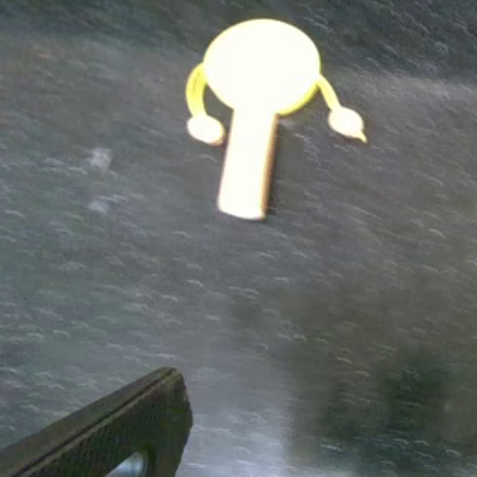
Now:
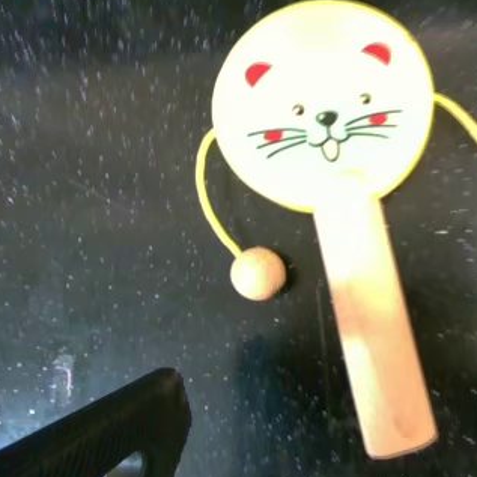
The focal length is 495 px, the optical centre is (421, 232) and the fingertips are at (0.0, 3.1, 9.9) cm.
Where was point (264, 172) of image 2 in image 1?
[224, 86]
